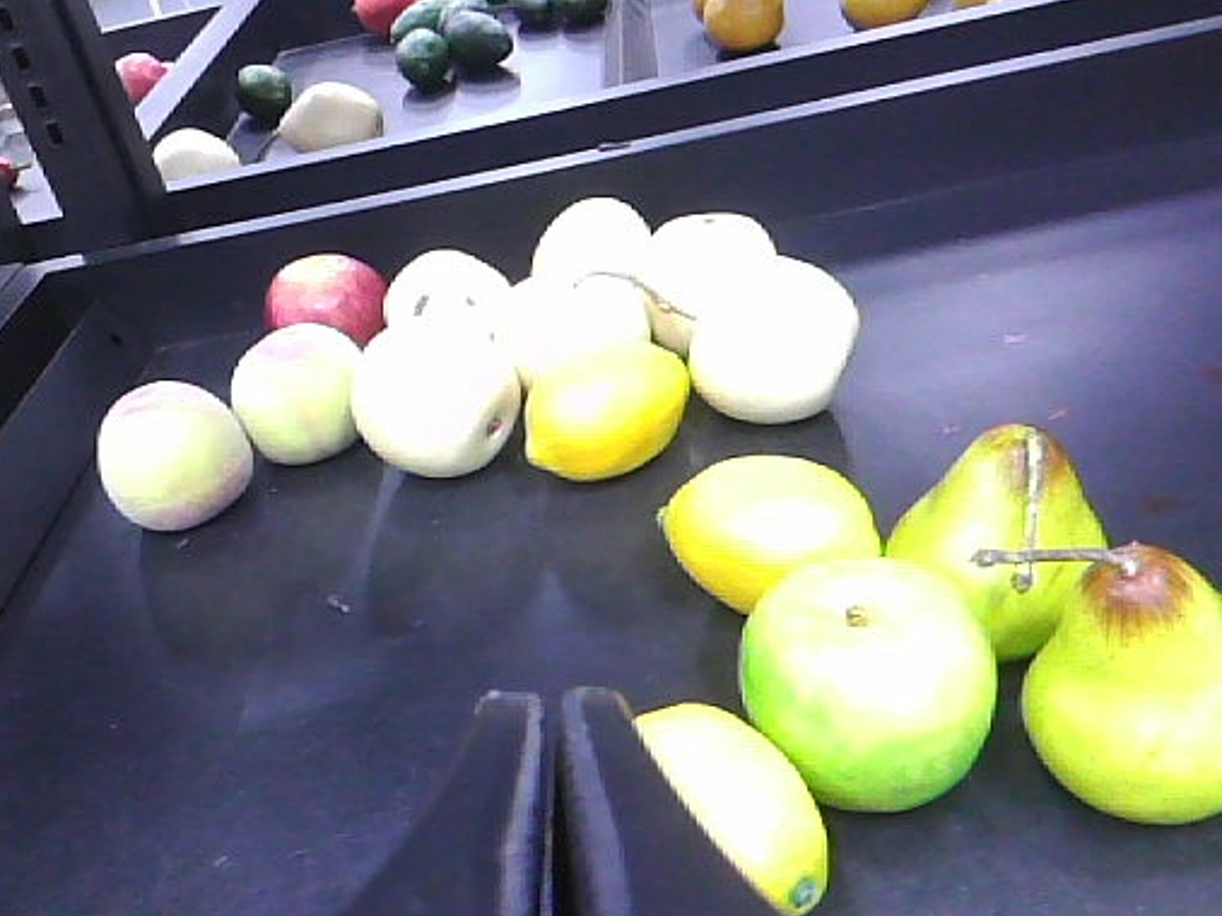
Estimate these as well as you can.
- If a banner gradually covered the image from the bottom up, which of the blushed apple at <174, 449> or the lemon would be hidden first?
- the lemon
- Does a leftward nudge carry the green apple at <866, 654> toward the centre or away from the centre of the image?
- toward the centre
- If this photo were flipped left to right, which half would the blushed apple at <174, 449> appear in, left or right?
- right
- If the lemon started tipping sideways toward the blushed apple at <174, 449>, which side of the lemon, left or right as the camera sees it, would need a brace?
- left
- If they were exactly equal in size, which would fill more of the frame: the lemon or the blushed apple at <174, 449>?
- the lemon
